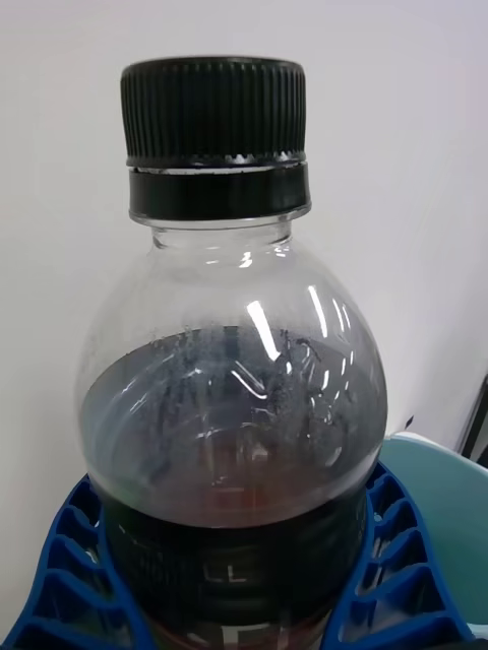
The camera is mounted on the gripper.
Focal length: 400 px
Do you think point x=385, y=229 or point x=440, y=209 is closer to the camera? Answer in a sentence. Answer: It looks like point x=385, y=229 is nearer.
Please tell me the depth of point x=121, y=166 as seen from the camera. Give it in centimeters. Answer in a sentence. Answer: I'd estimate 19.3 cm.
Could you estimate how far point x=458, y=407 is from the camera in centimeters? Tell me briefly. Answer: 102.5 cm, roughly.
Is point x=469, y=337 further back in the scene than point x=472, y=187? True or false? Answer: true
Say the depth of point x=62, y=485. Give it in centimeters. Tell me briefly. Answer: 23.8 cm.
